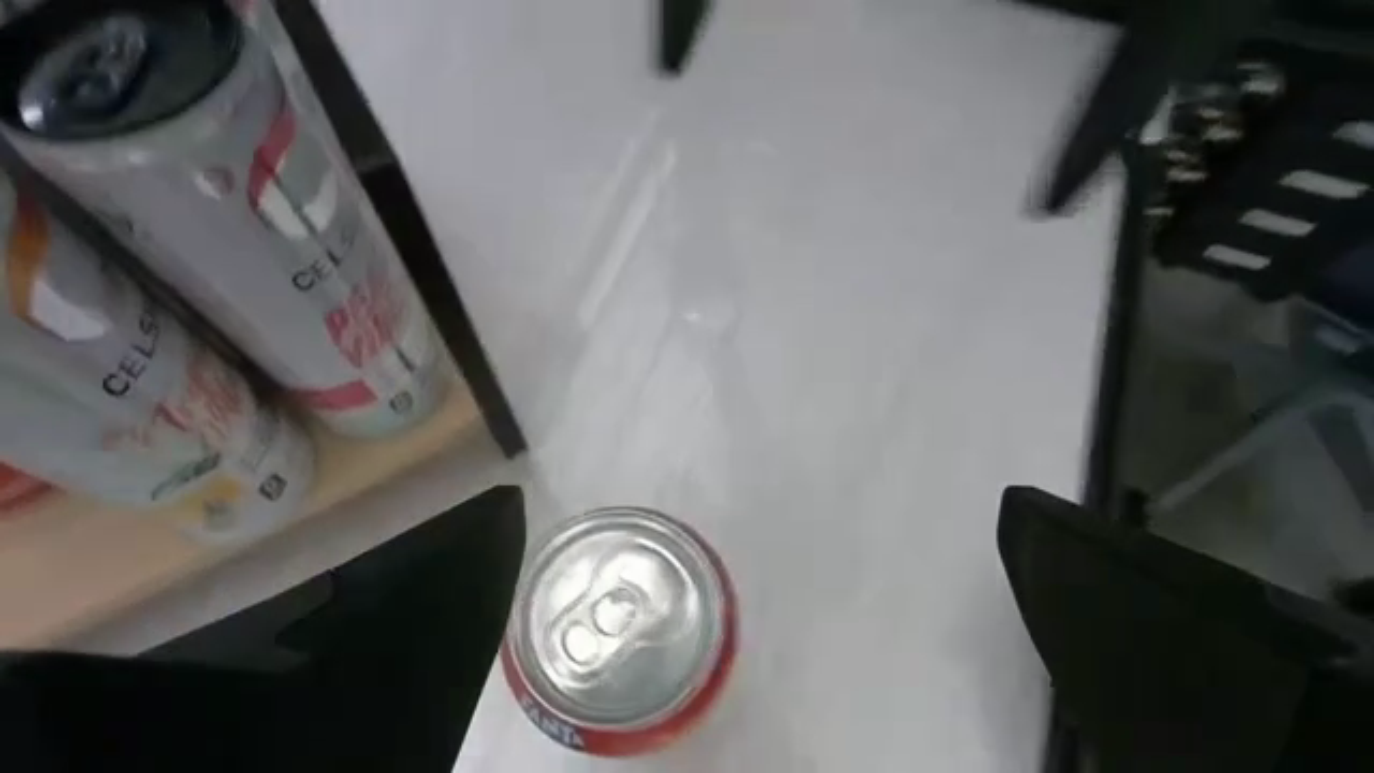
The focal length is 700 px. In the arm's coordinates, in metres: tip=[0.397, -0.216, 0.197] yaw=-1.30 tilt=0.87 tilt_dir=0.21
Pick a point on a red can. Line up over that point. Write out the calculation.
Red can: pixel (619, 658)
Going straight down, the gripper lands at: (713, 616)
Offset right in the picture: about -0.023 m
Offset up in the picture: about -0.010 m
Picture right, in the arm's axes = (cos(yaw), sin(yaw)) = (cos(-1.30), sin(-1.30)) = (0.267, -0.964)
Picture up, in the arm's axes = (-sin(yaw), cos(yaw)) = (0.964, 0.267)
Move = offset right * picture right + offset up * picture up = -0.023 * (0.267, -0.964) + (-0.010) * (0.964, 0.267) = (-0.016, 0.020) m
Goal = tip + move = (0.397, -0.216) + (-0.016, 0.020) = (0.381, -0.196) m
Length of the move = sqrt((-0.016)^2 + 0.020^2) = 0.026 m
Lined up already (within 0.02 m)? 0.026 >= 0.02, so no
